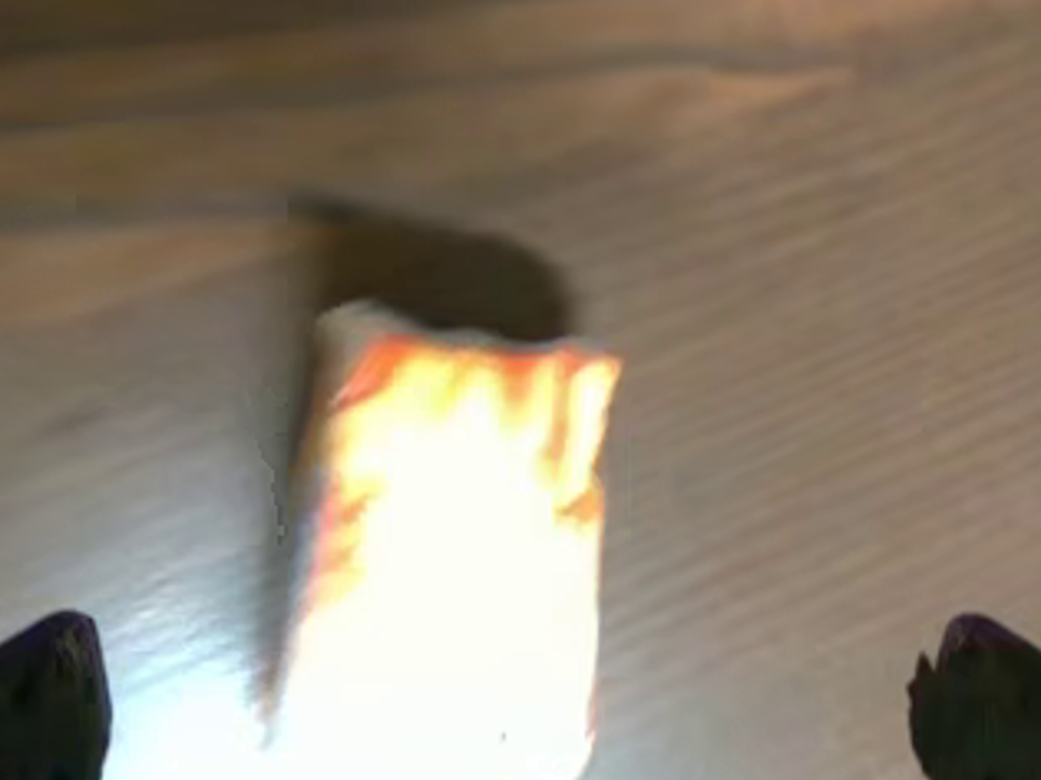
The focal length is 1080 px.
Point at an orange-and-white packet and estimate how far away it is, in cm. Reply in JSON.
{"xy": [437, 685], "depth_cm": 16.9}
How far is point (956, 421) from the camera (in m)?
0.228
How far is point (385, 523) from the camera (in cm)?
16.5
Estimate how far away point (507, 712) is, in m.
0.172
